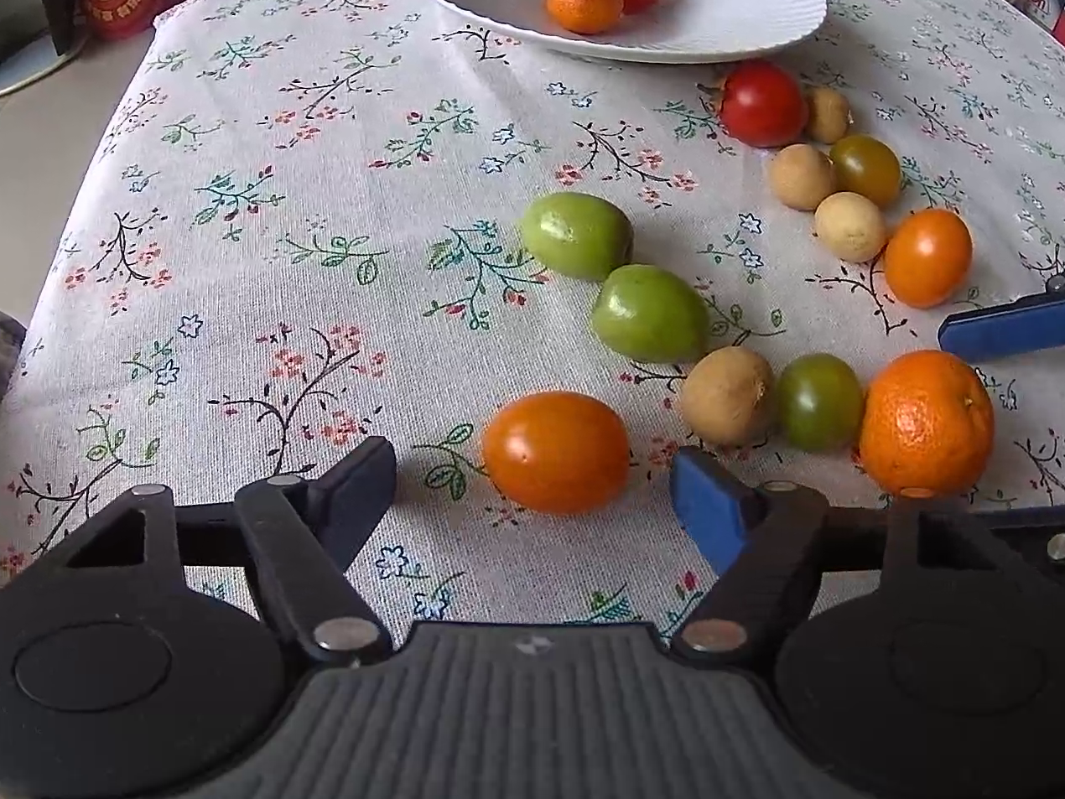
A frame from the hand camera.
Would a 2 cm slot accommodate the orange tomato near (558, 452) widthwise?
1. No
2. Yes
1

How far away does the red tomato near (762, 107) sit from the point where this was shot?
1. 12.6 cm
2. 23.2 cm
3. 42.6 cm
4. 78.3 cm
2

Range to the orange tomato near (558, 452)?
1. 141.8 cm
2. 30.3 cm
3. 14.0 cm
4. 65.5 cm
3

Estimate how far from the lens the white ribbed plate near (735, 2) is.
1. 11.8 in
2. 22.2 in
1

